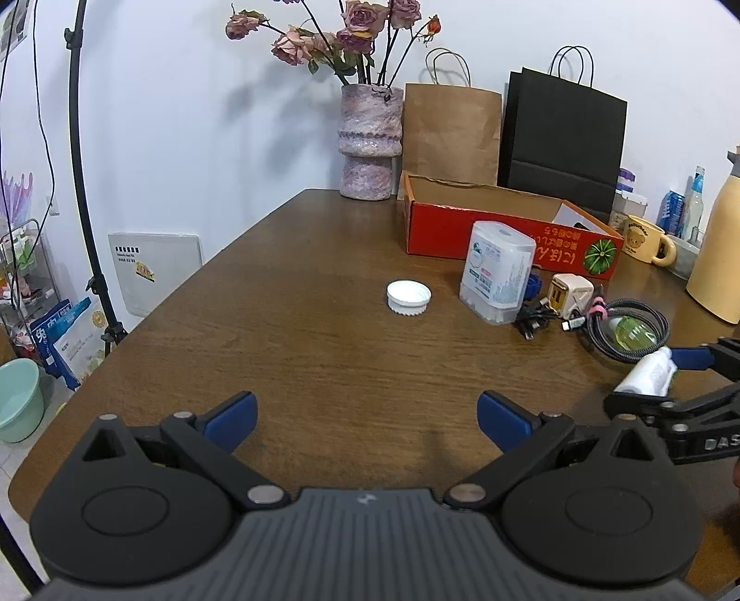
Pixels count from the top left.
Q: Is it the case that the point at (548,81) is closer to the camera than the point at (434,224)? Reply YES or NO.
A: NO
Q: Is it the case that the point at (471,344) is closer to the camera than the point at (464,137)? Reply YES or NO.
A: YES
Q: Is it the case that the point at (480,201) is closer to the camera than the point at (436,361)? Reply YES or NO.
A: NO
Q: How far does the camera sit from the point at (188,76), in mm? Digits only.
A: 665
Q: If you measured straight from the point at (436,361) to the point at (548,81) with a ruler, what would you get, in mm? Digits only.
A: 616
